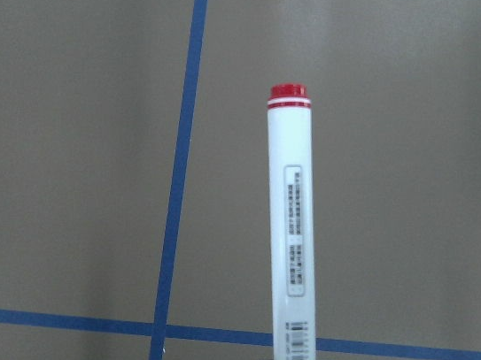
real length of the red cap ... 0.5 inches
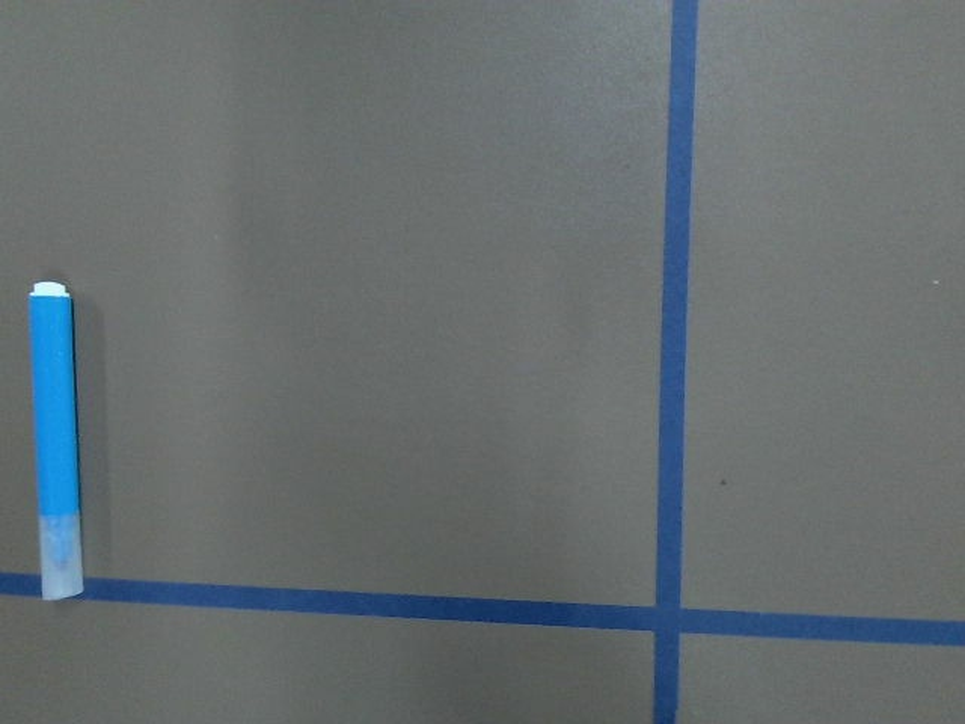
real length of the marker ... 5.4 inches
